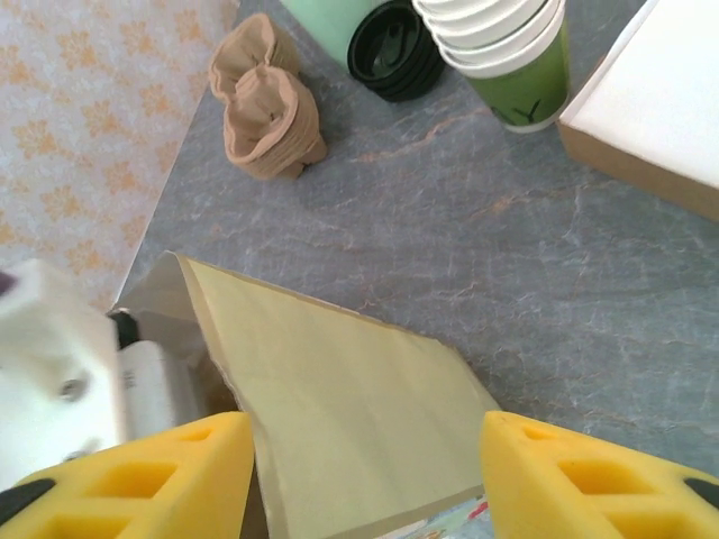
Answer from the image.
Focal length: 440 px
Query: How far does the camera sit from the black lid at pixel (393,55), in mm?
Result: Looks like 441 millimetres.
Query: For the fingers to point straight at the black lid at pixel (393,55), how much horizontal and vertical travel is needed, in mm?
Result: It needs 29 millimetres right and 70 millimetres up.
Query: Operator here: in the gripper camera, should I jog up or down to aim at the cup at pixel (465,28)?
Result: Up.
